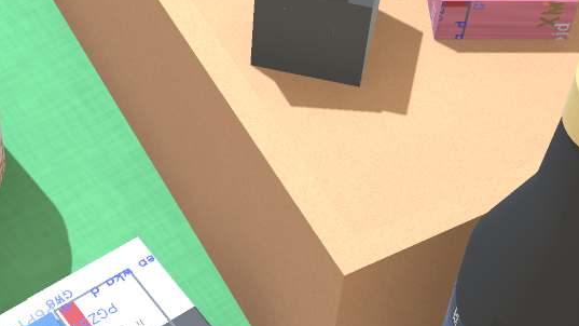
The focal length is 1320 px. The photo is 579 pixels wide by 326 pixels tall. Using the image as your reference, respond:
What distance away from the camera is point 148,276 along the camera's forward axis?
538mm

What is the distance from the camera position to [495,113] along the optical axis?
0.662 metres

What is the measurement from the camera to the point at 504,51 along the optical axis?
690mm

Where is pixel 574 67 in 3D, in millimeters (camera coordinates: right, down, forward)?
(148, -50, 686)

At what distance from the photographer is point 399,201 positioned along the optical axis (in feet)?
2.050

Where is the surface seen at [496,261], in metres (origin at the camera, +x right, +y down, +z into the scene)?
(0.067, 0.032, 0.426)

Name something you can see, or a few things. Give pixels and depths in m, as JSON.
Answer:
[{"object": "cube", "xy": [324, 8], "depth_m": 0.630}, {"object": "bottle", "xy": [555, 259], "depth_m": 0.409}]

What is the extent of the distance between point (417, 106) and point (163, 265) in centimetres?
15.7

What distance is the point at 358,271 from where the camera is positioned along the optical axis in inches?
18.12

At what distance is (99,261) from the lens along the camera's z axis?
1.774ft

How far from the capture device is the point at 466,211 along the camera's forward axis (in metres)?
0.478

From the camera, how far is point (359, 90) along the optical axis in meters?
0.666

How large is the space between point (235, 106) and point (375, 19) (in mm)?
214
